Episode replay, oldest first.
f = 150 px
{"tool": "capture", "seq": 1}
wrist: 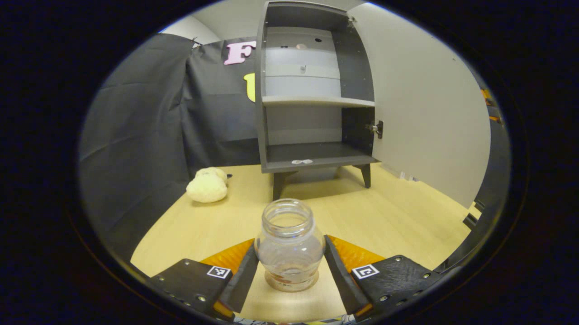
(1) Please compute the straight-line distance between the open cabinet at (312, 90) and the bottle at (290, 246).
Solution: About 67.4 cm, straight-line.
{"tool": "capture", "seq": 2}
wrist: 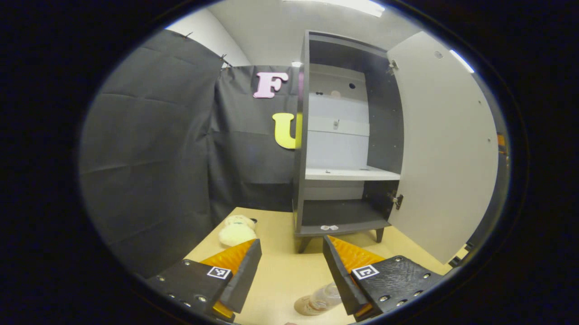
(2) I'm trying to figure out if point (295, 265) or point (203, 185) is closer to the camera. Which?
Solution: point (295, 265)
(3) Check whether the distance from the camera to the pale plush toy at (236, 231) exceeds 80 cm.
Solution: no
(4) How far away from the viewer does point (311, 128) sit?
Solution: The depth is 64.6 cm.
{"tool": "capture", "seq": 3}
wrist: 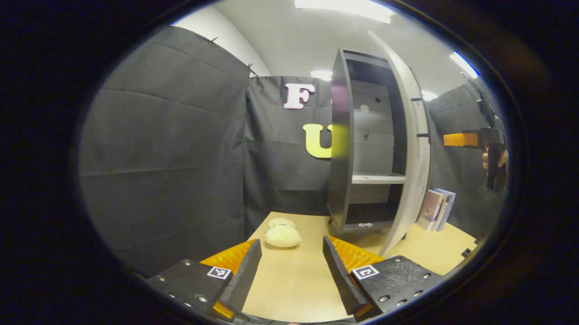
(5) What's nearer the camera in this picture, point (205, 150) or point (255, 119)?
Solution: Point (205, 150) is nearer.
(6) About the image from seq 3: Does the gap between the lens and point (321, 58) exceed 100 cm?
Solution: yes
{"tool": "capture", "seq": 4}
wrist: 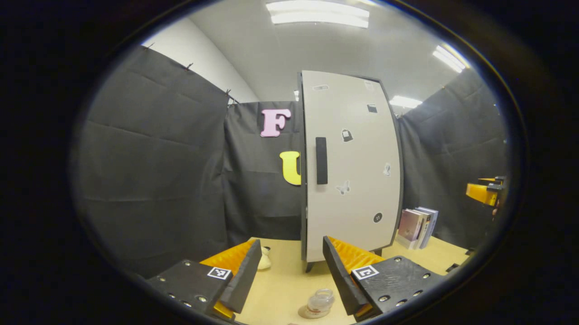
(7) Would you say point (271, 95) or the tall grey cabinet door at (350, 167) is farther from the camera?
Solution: I'd go with point (271, 95).
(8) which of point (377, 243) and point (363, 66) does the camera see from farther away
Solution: It's point (363, 66).
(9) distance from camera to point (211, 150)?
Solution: About 110.6 cm.
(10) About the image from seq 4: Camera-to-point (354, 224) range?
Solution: About 39.9 cm.
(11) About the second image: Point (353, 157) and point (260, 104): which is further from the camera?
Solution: Point (260, 104) sits farther back.
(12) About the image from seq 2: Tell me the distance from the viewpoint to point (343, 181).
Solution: 64.4 cm.
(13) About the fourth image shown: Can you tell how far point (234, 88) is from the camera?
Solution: Somewhere near 227.9 cm.
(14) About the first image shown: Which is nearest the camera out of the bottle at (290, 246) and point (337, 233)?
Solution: The bottle at (290, 246) is nearer the lens.
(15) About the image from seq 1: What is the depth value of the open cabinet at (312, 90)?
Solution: Somewhere near 58.0 cm.
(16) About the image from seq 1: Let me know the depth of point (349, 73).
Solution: Depth: 47.6 cm.
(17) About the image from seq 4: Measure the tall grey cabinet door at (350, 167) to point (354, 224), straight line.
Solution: They're about 21.5 cm apart.
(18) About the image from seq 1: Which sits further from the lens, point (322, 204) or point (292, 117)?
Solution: Point (292, 117) lies farther out.
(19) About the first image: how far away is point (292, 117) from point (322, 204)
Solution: My estimate is 40.8 cm.
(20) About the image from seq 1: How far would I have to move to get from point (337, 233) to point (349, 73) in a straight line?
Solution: My estimate is 68.1 cm.
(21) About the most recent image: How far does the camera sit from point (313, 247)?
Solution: Around 39.8 cm.
